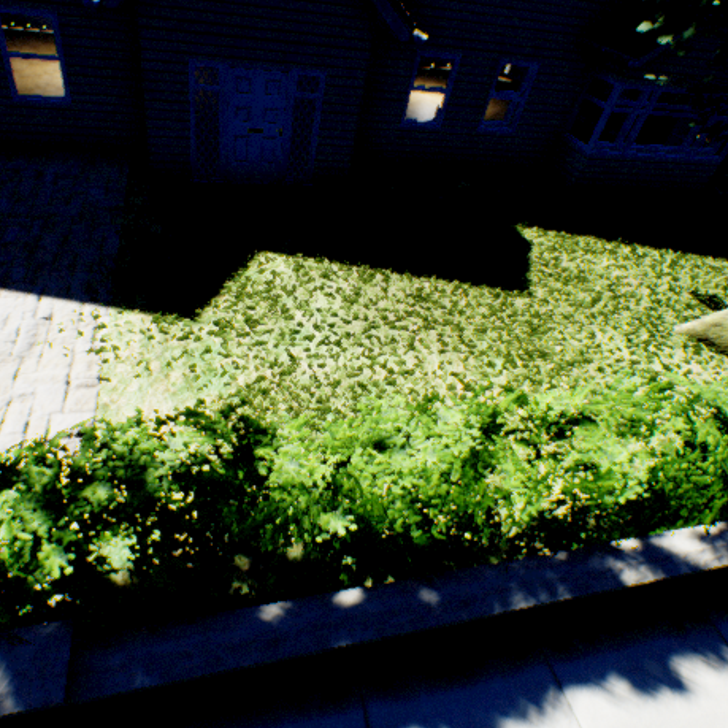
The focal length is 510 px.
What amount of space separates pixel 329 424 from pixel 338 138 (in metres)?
8.14

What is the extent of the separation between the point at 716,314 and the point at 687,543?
5.18 m

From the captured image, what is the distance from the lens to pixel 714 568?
4.92 metres

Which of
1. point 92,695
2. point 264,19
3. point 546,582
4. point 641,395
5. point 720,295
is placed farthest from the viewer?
point 720,295

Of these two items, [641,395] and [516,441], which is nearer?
[516,441]

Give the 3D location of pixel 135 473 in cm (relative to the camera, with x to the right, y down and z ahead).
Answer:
(-153, 72, 331)

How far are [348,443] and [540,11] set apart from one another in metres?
11.2

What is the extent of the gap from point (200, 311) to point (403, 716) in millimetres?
5148

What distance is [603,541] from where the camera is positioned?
4.72m

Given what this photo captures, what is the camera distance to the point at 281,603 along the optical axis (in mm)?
3813

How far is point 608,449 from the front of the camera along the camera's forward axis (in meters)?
4.32

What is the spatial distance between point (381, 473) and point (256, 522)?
3.01 ft

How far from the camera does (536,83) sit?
11.8 m

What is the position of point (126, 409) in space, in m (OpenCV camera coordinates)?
(-2.73, 0.51, 5.61)

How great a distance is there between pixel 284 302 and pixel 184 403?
7.87ft

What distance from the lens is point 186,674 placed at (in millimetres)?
3372

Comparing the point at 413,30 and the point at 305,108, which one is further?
the point at 305,108

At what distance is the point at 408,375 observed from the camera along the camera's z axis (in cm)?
685

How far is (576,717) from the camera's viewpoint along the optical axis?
174 inches

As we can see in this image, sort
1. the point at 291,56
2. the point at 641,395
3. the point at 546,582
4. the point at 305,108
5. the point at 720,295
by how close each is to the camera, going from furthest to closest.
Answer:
the point at 305,108
the point at 720,295
the point at 291,56
the point at 641,395
the point at 546,582

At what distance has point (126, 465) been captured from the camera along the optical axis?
339cm

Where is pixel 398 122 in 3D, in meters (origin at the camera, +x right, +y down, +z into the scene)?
(0.77, -5.61, 11.46)

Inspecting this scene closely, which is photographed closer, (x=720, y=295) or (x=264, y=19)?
(x=264, y=19)
